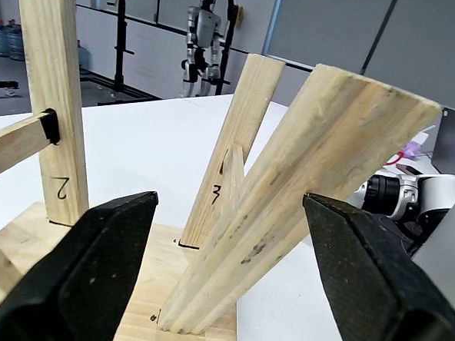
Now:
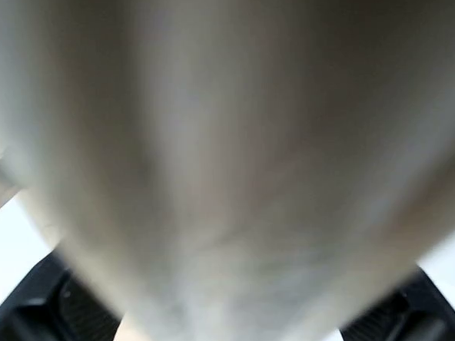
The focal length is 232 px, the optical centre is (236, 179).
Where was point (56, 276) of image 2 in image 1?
on the gripper
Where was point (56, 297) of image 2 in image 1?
on the gripper
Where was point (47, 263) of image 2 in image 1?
on the gripper
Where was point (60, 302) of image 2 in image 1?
on the gripper
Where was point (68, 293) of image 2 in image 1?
on the gripper
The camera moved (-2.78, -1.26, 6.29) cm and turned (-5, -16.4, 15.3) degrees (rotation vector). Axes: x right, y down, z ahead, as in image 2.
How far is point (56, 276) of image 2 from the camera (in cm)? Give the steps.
Match in image 1: it moves with the camera, so can't triangulate
Depth by eye: about 5.9 cm
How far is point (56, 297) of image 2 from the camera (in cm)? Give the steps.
Match in image 1: it moves with the camera, so can't triangulate
Depth by eye: about 5.6 cm
